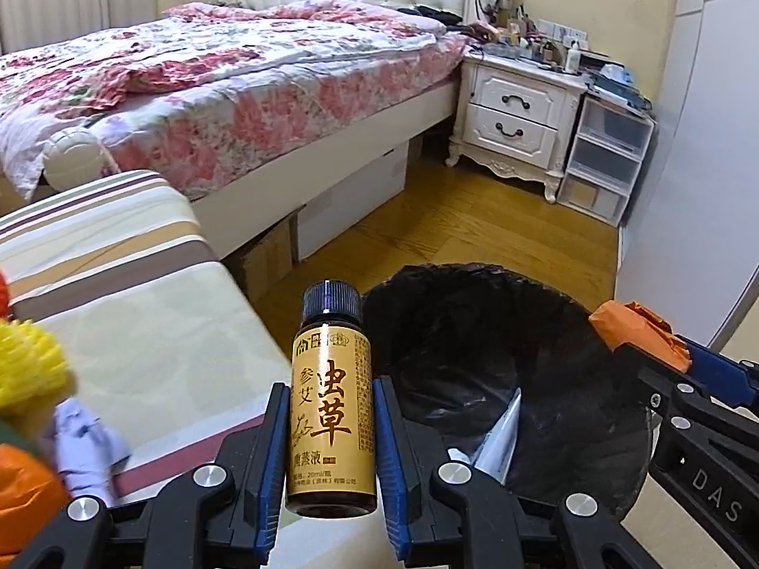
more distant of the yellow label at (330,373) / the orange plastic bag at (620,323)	orange plastic bag
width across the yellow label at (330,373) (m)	0.021
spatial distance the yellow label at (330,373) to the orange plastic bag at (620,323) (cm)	13.0
